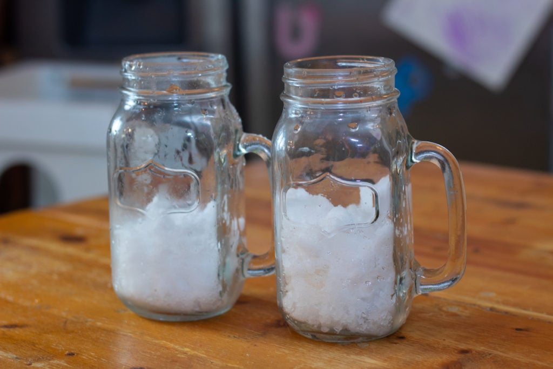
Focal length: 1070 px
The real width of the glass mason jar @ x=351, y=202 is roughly 3.7 inches.
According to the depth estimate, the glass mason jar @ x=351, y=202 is 20.6 inches from the camera.
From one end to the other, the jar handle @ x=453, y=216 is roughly 2.8 inches.
